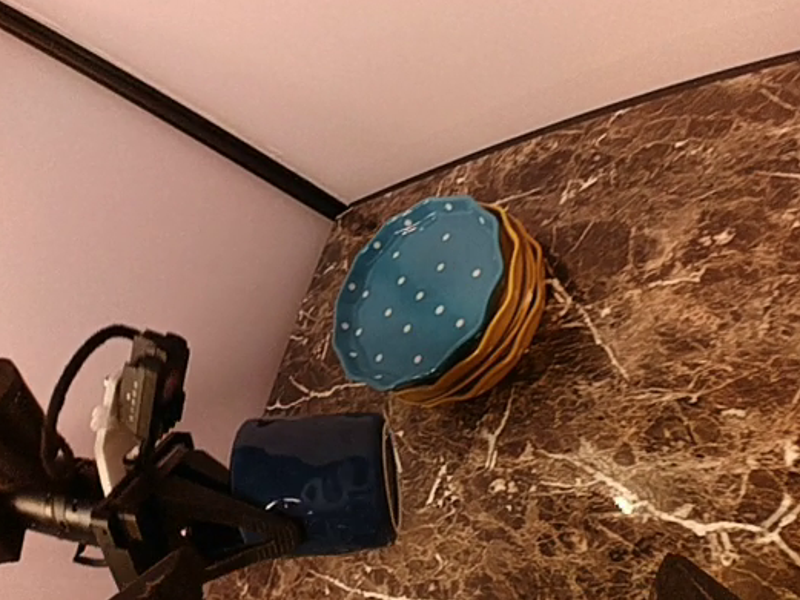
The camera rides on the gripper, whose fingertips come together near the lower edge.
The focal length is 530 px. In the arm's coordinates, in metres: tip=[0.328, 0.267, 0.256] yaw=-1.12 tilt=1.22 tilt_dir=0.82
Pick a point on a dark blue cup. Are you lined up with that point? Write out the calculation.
Dark blue cup: at (326, 470)
Going straight down, the gripper lands at: (735, 598)
Offset right in the image: about -0.147 m
Offset up in the image: about 0.082 m
Image right, in the arm's axes = (cos(yaw), sin(yaw)) = (cos(-1.12), sin(-1.12)) = (0.436, -0.900)
Image up, in the arm's axes = (-sin(yaw), cos(yaw)) = (0.900, 0.436)
Move = offset right * image right + offset up * image up = -0.147 * (0.436, -0.900) + 0.082 * (0.900, 0.436) = (0.010, 0.168) m
New position = tip + move = (0.328, 0.267) + (0.010, 0.168) = (0.338, 0.435) m
Distance to move = sqrt(0.010^2 + 0.168^2) = 0.168 m
Lined up (within 0.02 m)? 0.168 >= 0.02, so no
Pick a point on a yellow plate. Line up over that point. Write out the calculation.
Yellow plate: at (493, 338)
Going straight down, the gripper lands at: (735, 598)
Offset right in the image: about -0.128 m
Offset up in the image: about 0.221 m
Image right, in the arm's axes = (cos(yaw), sin(yaw)) = (cos(-1.12), sin(-1.12)) = (0.436, -0.900)
Image up, in the arm's axes = (-sin(yaw), cos(yaw)) = (0.900, 0.436)
Move = offset right * image right + offset up * image up = -0.128 * (0.436, -0.900) + 0.221 * (0.900, 0.436) = (0.143, 0.212) m
New position = tip + move = (0.328, 0.267) + (0.143, 0.212) = (0.471, 0.479) m
Distance to move = sqrt(0.143^2 + 0.212^2) = 0.256 m
Lined up before the move (within 0.02 m)? 0.256 >= 0.02, so no
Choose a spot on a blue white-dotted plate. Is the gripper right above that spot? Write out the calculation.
Blue white-dotted plate: at (421, 286)
Going straight down, the gripper lands at: (735, 598)
Offset right in the image: about -0.192 m
Offset up in the image: about 0.302 m
Image right, in the arm's axes = (cos(yaw), sin(yaw)) = (cos(-1.12), sin(-1.12)) = (0.436, -0.900)
Image up, in the arm's axes = (-sin(yaw), cos(yaw)) = (0.900, 0.436)
Move = offset right * image right + offset up * image up = -0.192 * (0.436, -0.900) + 0.302 * (0.900, 0.436) = (0.188, 0.304) m
New position = tip + move = (0.328, 0.267) + (0.188, 0.304) = (0.516, 0.571) m
Distance to move = sqrt(0.188^2 + 0.304^2) = 0.357 m
Lined up (within 0.02 m)? 0.357 >= 0.02, so no
